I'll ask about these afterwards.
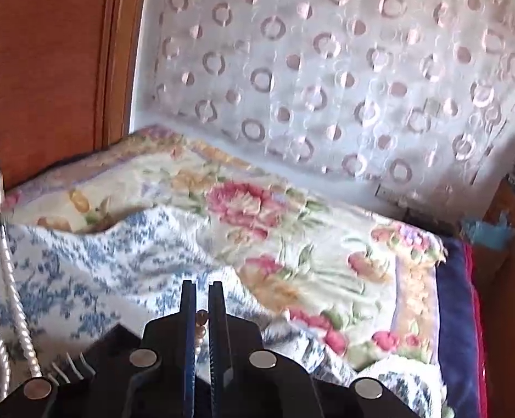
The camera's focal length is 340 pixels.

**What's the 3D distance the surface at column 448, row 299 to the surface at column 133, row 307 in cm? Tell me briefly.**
Straight line: 101.4 centimeters.

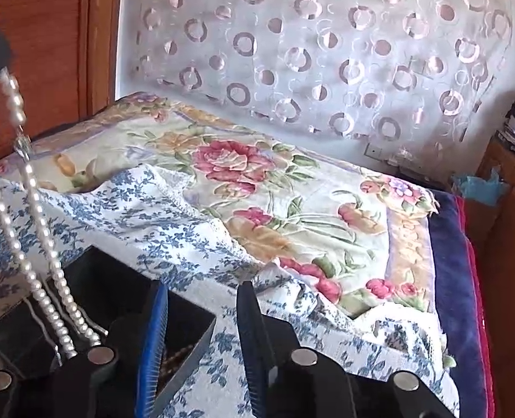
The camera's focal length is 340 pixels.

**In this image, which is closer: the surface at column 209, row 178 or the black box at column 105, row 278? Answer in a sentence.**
The nearer one is the black box at column 105, row 278.

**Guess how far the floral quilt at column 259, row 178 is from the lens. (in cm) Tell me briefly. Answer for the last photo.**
Roughly 110.3 centimeters from the viewpoint.

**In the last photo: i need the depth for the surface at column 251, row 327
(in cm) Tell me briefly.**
Looks like 9.3 centimeters.

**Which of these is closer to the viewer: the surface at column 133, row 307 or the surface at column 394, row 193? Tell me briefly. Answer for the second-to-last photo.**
Going with the surface at column 133, row 307.

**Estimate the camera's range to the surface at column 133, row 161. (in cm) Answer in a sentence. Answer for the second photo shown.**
That's 101.6 centimeters.

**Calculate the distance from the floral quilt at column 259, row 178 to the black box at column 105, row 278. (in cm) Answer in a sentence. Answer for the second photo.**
The distance is about 86.2 centimeters.

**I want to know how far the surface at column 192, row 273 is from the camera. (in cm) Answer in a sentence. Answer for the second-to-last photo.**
The camera is 74.8 centimeters from the surface at column 192, row 273.

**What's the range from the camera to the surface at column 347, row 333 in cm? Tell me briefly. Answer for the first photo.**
Depth: 76.7 centimeters.

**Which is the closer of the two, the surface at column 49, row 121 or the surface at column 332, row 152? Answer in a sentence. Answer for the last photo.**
The surface at column 49, row 121 is nearer the lens.

